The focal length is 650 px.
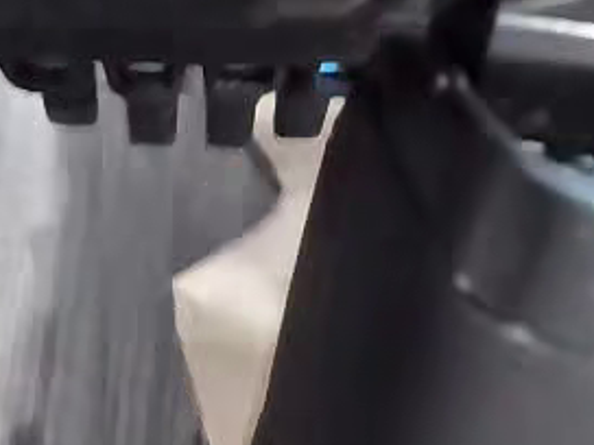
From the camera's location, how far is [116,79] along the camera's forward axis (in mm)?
118

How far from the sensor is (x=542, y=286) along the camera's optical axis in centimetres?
5.1

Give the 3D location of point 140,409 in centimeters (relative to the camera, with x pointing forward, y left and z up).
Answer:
(62.8, 15.0, -17.9)

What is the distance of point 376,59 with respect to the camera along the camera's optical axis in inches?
2.67

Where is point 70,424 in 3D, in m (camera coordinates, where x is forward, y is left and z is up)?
(0.592, 0.207, -0.185)

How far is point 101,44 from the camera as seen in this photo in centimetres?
7.1

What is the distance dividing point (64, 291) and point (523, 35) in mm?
580

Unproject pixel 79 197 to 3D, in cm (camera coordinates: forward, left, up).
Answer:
(58.5, 20.1, 2.2)

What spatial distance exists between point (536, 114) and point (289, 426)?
0.040m

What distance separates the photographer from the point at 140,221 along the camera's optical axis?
61.8 cm

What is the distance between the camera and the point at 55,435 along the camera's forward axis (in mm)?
585

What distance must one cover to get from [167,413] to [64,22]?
62.3 cm

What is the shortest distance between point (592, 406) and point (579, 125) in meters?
0.022

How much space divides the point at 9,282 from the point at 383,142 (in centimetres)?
56.3

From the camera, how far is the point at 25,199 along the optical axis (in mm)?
559

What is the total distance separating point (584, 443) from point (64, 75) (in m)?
0.090

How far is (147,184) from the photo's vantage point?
2.032 ft

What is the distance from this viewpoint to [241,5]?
0.200 ft
